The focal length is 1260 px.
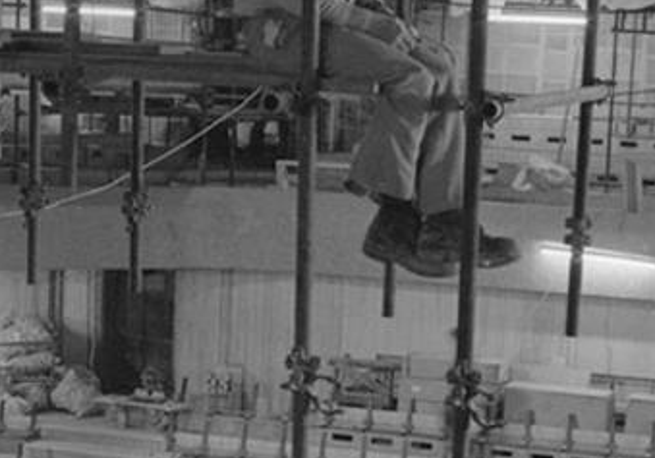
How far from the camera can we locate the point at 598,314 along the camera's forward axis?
12412 mm

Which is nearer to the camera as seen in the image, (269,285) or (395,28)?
(395,28)

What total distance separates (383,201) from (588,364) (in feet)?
30.2

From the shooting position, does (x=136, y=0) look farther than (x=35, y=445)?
No

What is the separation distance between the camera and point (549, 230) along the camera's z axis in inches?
466

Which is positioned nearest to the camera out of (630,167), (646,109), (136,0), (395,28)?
(395,28)

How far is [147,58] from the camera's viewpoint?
325cm

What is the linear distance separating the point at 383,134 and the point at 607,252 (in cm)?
849

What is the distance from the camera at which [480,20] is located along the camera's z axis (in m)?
3.08

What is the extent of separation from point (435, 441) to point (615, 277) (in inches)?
109

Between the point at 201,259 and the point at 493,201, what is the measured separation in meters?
2.93

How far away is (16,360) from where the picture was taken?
13.7 metres

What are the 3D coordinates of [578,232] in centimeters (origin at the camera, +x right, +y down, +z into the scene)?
(68, 1, 340)

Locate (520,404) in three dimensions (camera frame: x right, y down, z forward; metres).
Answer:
(1.63, 1.48, 10.60)

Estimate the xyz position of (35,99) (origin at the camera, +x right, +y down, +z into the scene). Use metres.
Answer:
(-1.07, -0.48, 4.63)

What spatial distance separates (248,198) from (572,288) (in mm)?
9039

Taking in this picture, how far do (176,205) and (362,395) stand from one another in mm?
2666

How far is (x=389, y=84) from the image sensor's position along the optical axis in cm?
332

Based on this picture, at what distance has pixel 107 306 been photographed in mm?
14125

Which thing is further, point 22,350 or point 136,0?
point 22,350

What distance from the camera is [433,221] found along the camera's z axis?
359cm

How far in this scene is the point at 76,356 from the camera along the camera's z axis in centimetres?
1448

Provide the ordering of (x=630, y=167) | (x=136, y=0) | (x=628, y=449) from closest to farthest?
(x=136, y=0) → (x=628, y=449) → (x=630, y=167)
